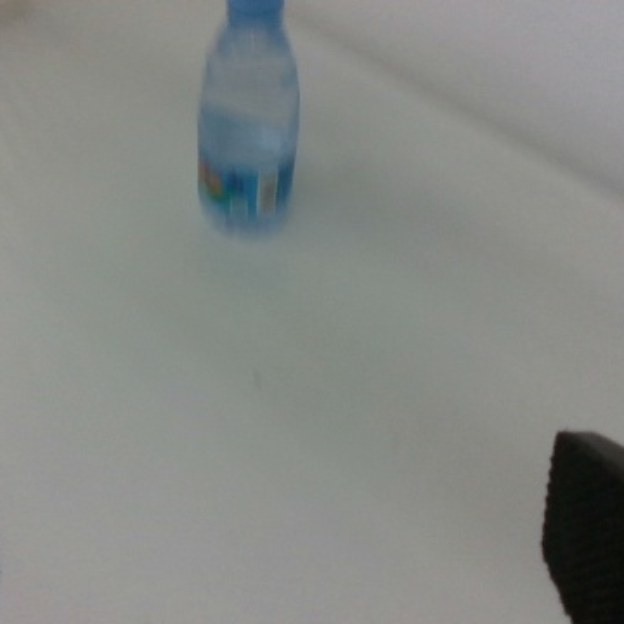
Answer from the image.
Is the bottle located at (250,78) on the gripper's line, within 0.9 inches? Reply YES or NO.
NO.

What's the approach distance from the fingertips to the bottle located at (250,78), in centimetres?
36.7

